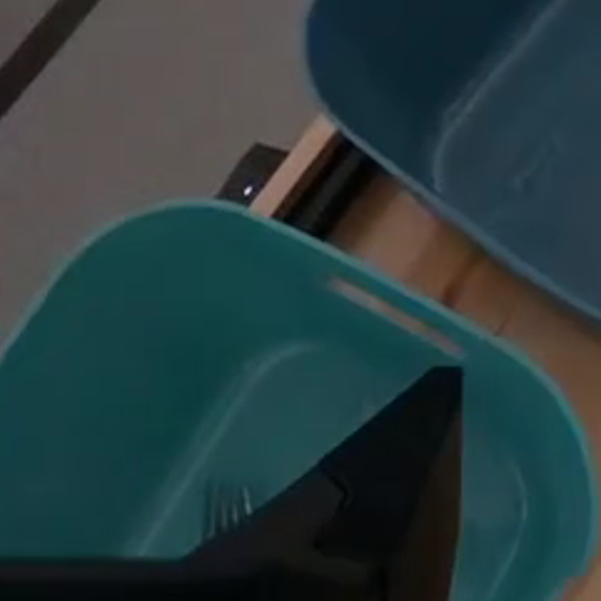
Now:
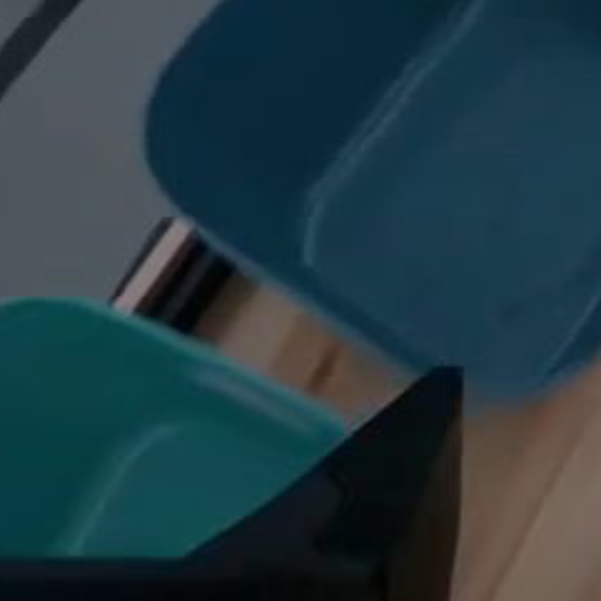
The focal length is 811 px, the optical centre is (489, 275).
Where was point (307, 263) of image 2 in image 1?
[438, 187]
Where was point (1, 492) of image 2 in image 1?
[136, 397]
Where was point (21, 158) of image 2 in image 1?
[102, 81]
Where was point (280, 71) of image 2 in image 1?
out of view
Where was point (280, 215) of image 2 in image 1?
[412, 139]
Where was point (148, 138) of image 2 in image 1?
[307, 46]
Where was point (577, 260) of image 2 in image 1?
out of view
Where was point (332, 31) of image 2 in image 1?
out of view
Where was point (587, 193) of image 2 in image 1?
out of view
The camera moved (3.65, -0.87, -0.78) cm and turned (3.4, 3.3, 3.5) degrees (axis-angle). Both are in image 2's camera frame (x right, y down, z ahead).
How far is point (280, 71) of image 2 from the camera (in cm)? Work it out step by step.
In image 1: out of view, so can't triangulate
Depth by eye ~ 32.9 cm
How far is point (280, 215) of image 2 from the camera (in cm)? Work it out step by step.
In image 1: (412, 139)
Lens distortion: small
Without the rotation = (412, 139) rotated by (-3.4, -3.3, -3.5) degrees = (359, 194)
Parallax in x = 359 - 280 = 79 px
Pixels from centre = 359 - 489 = -130 px
Depth = (focal length * move right - pixels from centre * move ahead) / parallax = (811 * 3.65 - (-130) * (-0.78)) / 79 = (2960.15 - 101.4) / 79 = 2858.75 / 79 = 36.2 cm
